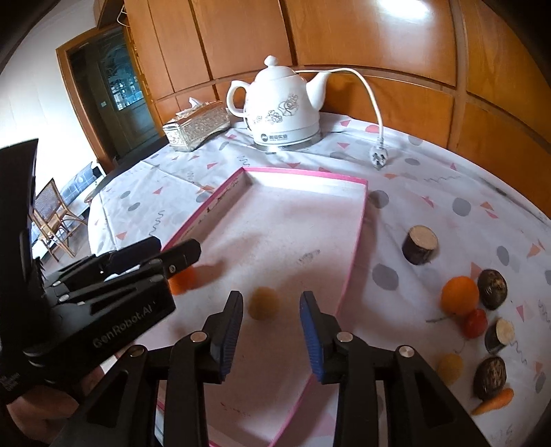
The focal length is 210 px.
Is point (332, 363) less than 10 cm out from the lens? Write 1 for yes and 0 for no.
=> 1
The tan fruit at (263, 304) closer than point (247, 390)? Write 1 for yes and 0 for no.
=> 0
From point (393, 155), how far is point (332, 363)? Round it. Use a full sentence.
=> A string stretched from point (393, 155) to point (332, 363) would measure 38 cm.
